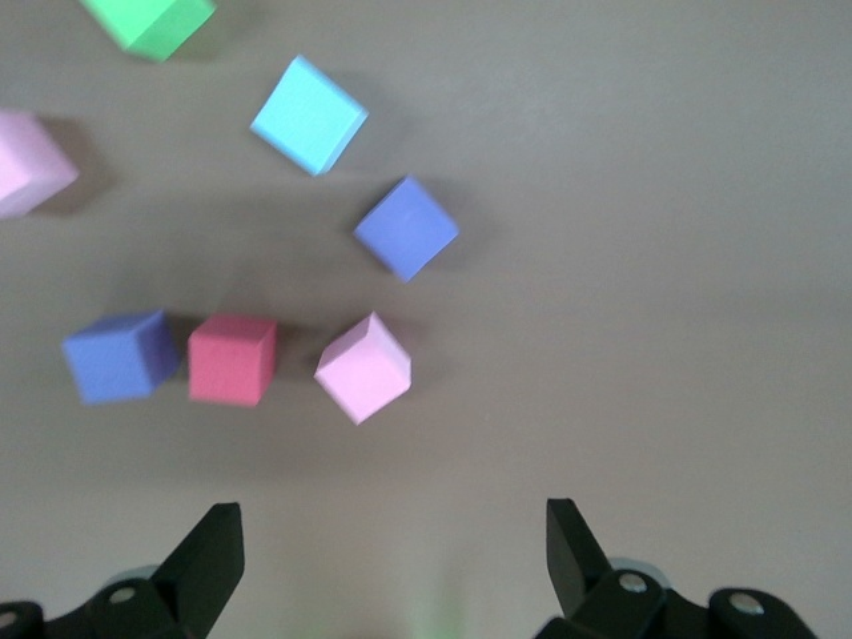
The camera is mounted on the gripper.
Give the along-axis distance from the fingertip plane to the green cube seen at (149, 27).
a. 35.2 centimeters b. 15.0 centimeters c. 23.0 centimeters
c

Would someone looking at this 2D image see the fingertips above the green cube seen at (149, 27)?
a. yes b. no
b

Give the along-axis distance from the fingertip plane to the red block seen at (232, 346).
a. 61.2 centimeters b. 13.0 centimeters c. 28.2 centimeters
c

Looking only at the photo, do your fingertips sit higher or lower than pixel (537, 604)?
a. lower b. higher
b

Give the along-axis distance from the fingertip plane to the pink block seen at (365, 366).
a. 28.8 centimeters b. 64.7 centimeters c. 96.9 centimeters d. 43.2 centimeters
a

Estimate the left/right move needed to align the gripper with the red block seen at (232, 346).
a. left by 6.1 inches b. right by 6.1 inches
a

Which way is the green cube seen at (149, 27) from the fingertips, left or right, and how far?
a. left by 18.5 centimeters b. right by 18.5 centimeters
a

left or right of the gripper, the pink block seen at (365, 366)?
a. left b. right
a

